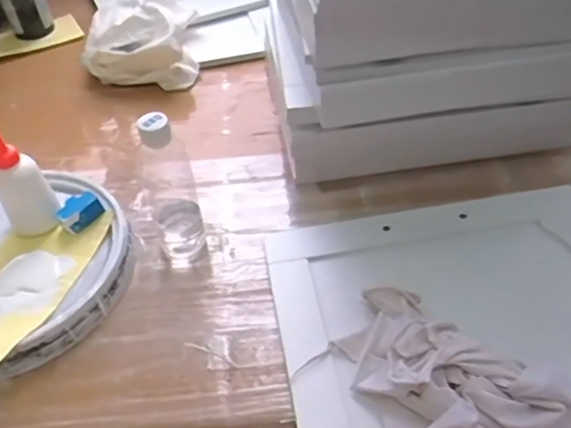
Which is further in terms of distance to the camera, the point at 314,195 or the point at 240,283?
the point at 314,195

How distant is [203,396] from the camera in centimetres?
56.9

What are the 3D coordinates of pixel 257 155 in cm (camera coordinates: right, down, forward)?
(-4.0, -8.3, 81.9)

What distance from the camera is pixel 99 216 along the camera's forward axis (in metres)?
0.72

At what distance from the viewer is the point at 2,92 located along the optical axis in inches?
40.37

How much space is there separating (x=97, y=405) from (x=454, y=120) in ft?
1.70

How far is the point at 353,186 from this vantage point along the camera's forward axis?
2.502 feet

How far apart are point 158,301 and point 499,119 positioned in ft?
1.54

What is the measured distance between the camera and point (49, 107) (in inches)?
38.37

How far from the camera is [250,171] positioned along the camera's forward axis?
0.80 meters

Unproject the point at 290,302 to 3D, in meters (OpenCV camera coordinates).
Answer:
(0.005, 0.096, 0.630)

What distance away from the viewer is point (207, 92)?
96.3cm

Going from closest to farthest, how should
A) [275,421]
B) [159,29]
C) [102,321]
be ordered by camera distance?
[275,421] → [102,321] → [159,29]

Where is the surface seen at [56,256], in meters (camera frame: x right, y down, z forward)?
(-0.268, 0.050, 0.679)

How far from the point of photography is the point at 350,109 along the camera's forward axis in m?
0.67

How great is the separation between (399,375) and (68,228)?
16.84 inches

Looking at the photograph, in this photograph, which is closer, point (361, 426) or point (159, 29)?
point (361, 426)

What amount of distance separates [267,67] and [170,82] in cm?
16.4

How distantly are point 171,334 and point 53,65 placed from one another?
678 millimetres

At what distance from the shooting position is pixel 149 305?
653mm

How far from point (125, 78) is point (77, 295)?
46.1 centimetres

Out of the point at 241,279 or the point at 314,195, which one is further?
the point at 314,195

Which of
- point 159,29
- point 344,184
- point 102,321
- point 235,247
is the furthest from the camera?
point 159,29
